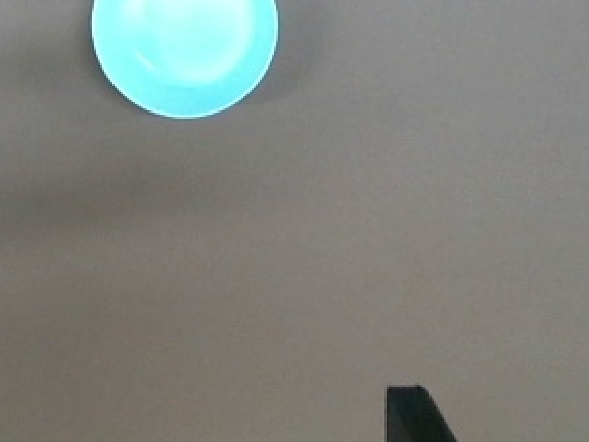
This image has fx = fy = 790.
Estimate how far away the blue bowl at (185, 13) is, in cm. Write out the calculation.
Real size ≈ 12.3 cm
Edge pixels: (93, 25), (277, 25)
Apparent size = 277 - 93 = 184 px
Distance from the camera = focal length × real size / apparent size = 790 × 12.3 / 184 = 52.8 cm
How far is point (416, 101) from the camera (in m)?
0.563
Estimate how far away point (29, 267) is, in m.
0.600
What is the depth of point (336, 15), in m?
0.551
